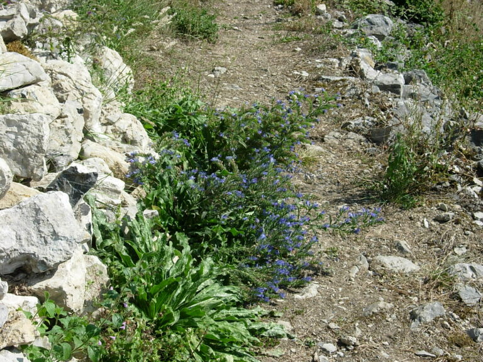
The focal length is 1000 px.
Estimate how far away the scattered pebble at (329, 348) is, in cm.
255.4
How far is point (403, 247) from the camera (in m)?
3.039
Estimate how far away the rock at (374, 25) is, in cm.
509.3
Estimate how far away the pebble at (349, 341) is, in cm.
258.5
